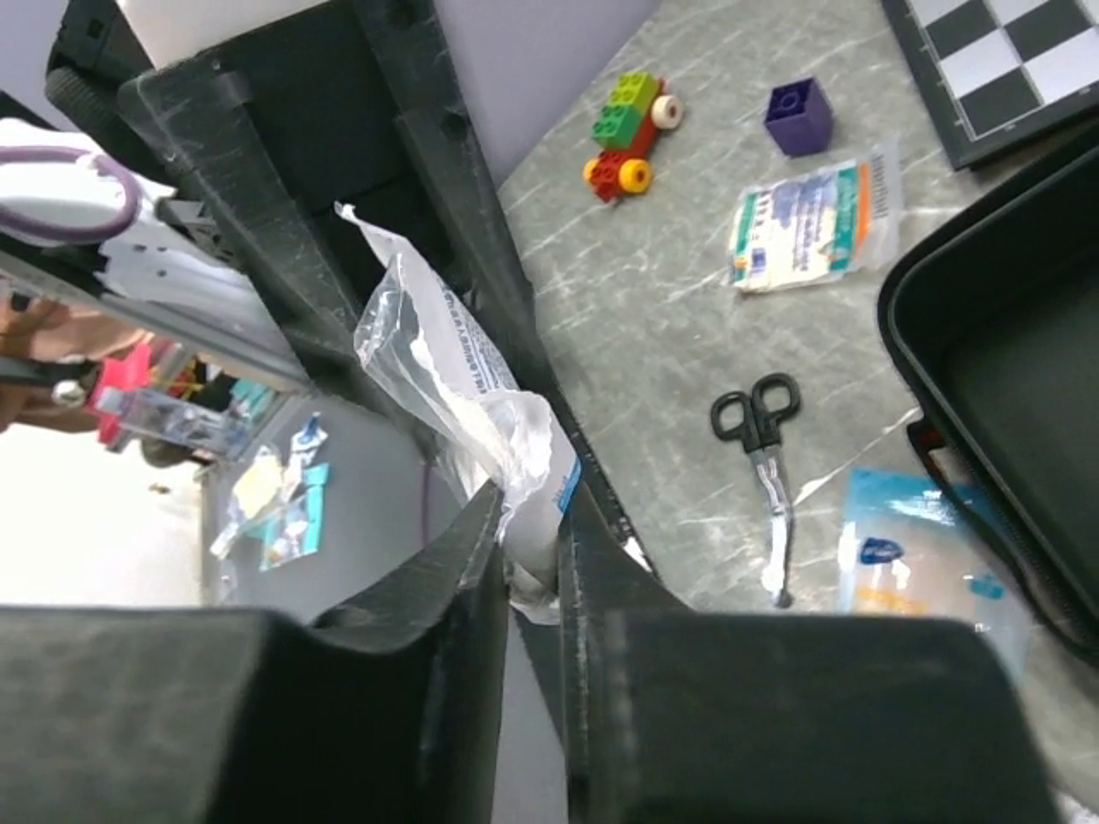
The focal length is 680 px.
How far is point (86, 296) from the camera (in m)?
0.495
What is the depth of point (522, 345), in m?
0.192
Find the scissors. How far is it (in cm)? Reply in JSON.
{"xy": [758, 433], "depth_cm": 43.6}
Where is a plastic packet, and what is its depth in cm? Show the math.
Pixel: (814, 227)
Opposite edges: (730, 251), (900, 199)
Size in pixels = sqrt((900 - 730)^2 + (251 - 199)^2) = 178 px
Actual size: about 11.4 cm
Depth = focal length * actual size / size in pixels = 680 * 11.4 / 178 = 43.6 cm
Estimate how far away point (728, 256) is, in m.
0.505
